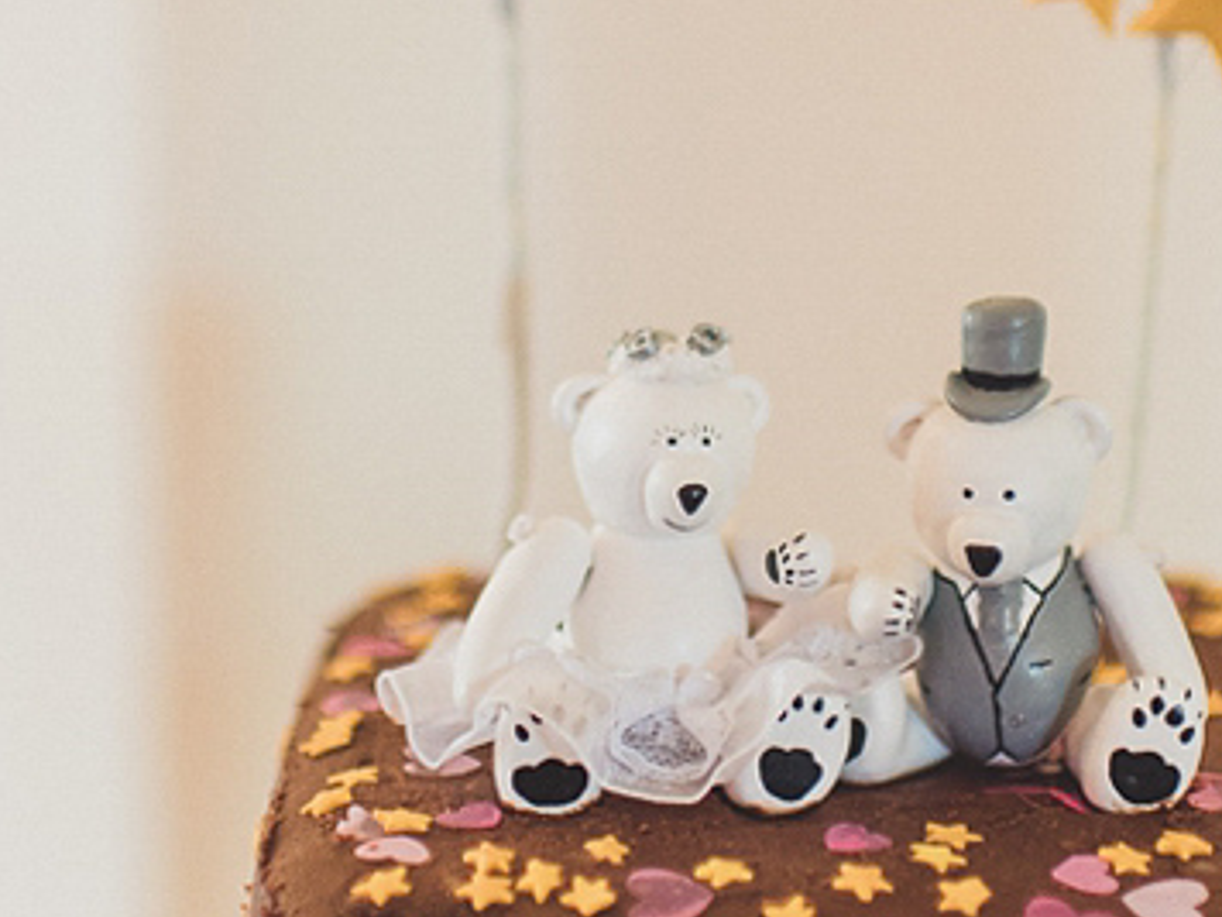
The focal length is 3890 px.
Question: Report the depth value at the bride bear figurine at (653, 616).
1. 0.49 metres
2. 1.04 metres
3. 2.22 metres
4. 4.74 metres
Answer: 1. 0.49 metres

Question: What is the depth value of pixel (653, 108)?
1. 0.35 metres
2. 1.14 metres
3. 0.64 metres
Answer: 3. 0.64 metres

Question: I want to know how far pixel (1131, 283) is from the camera.
1. 0.21 metres
2. 1.08 metres
3. 0.37 metres
4. 0.63 metres
Answer: 4. 0.63 metres

